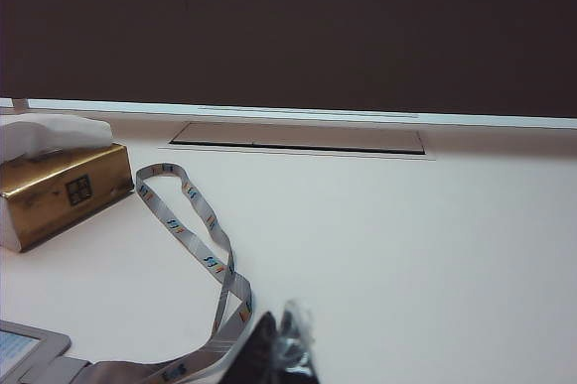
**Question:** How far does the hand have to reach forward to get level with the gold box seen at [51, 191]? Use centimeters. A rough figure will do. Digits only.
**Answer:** 29

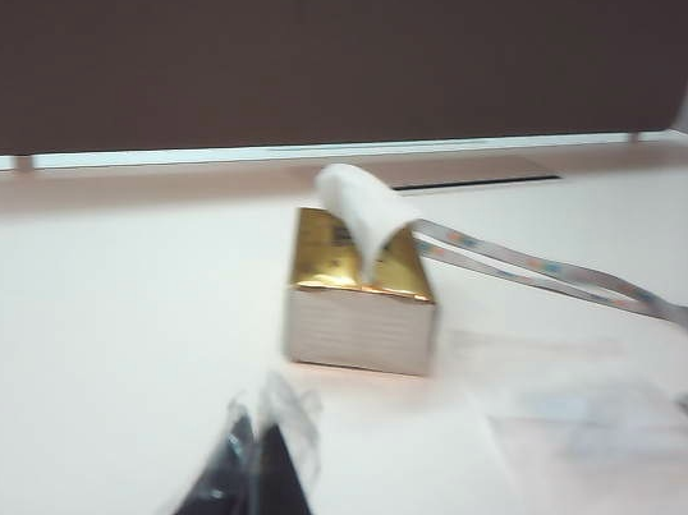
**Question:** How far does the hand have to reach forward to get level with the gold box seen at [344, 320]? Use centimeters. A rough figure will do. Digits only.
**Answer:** 23

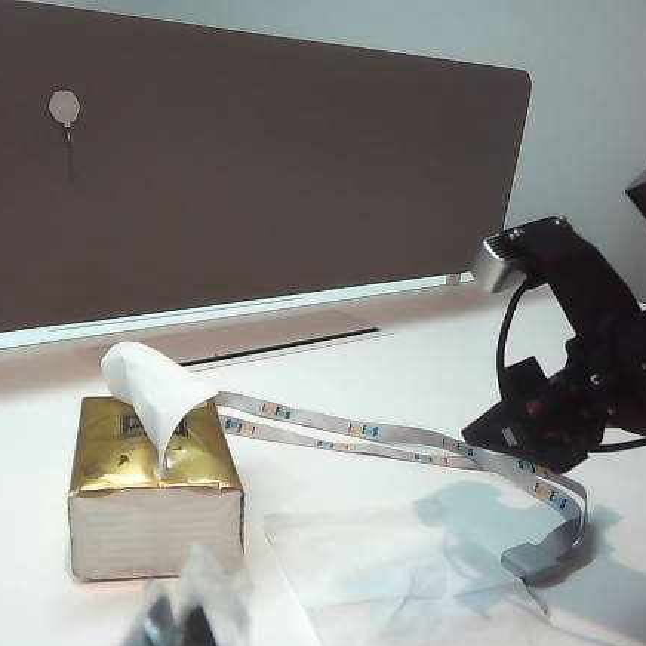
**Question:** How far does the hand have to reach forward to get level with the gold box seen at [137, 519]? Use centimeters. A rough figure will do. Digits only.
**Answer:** 22

